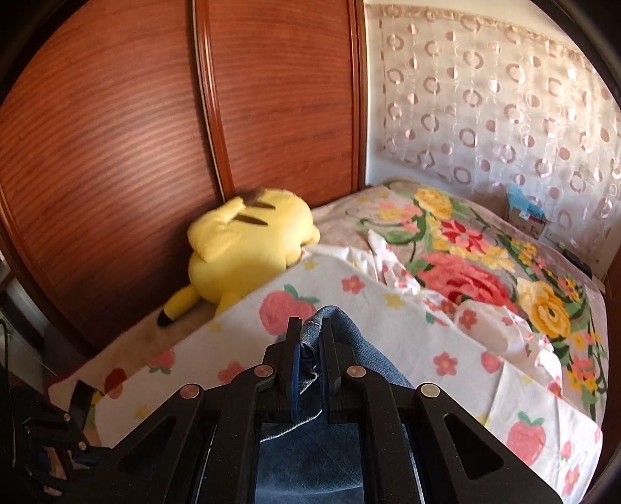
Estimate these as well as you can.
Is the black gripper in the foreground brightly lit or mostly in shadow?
The gripper is mostly in shadow and looks quite dark.

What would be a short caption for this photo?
Gripper holding blue fabric over a bed

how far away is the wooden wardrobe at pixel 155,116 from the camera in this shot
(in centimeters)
46.7 cm

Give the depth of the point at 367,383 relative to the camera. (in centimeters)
6.8 cm

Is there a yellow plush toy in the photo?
Yes, a yellow plush toy is lying on the bed.

